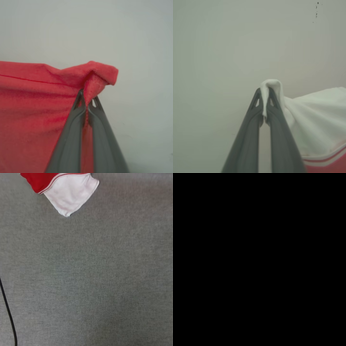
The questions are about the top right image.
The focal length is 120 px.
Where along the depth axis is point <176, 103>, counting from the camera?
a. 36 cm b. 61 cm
a.
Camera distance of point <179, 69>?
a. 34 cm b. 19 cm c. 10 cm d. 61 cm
a.
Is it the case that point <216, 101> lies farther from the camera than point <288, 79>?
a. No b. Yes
a.
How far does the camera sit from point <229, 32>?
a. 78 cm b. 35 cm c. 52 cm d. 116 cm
b.
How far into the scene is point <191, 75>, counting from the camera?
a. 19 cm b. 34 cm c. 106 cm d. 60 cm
b.
